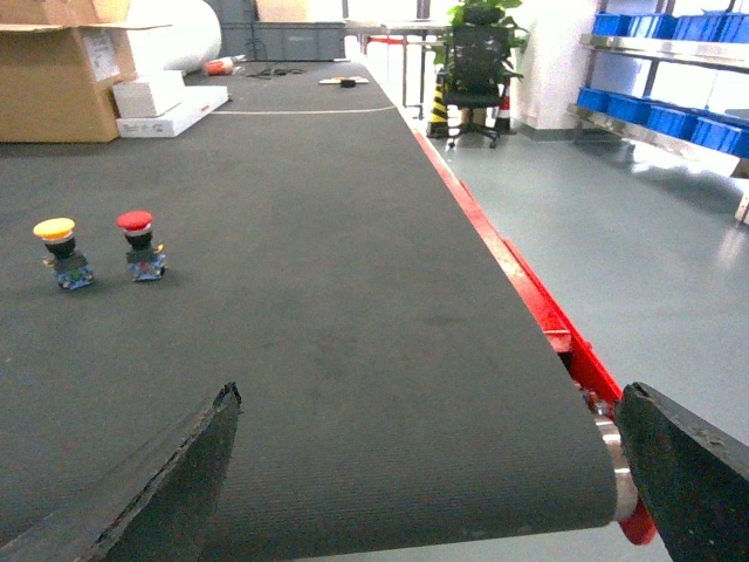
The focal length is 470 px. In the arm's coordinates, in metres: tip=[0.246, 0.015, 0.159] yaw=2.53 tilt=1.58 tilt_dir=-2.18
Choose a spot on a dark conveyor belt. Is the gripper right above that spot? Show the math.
Dark conveyor belt: pixel (414, 416)
Spot straight below the gripper: below the picture
Error right in the picture ~ 0.015 m
Error up in the picture ~ 0.210 m
Picture right, in the arm's axes = (cos(yaw), sin(yaw)) = (cos(2.53), sin(2.53)) = (-0.819, 0.574)
Picture up, in the arm's axes = (-sin(yaw), cos(yaw)) = (-0.574, -0.819)
Move = error right * picture right + error up * picture up = 0.015 * (-0.819, 0.574) + 0.210 * (-0.574, -0.819) = (-0.133, -0.163) m
Goal = tip + move = (0.246, 0.015) + (-0.133, -0.163) = (0.113, -0.148) m
Length of the move = sqrt((-0.133)**2 + (-0.163)**2) = 0.210 m
Lined up (within 0.02 m)? 0.210 >= 0.02, so no
